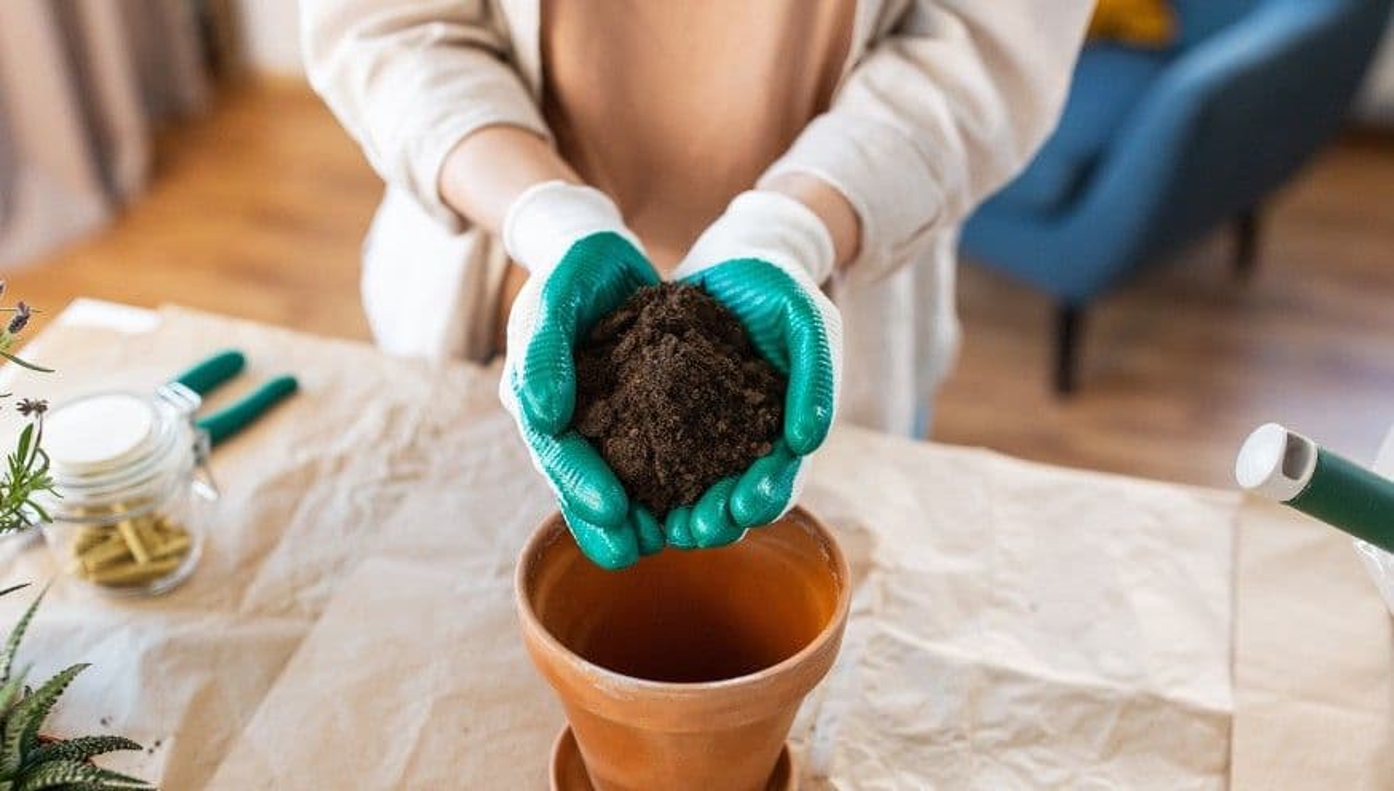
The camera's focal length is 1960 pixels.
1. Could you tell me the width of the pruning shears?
Just about 2.1 inches.
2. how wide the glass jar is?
Approximately 3.7 inches.
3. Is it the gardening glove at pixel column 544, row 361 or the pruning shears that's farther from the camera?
The pruning shears is further away.
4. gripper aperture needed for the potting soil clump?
Maybe 3.9 inches.
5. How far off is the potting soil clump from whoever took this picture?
The camera is 36.3 inches from the potting soil clump.
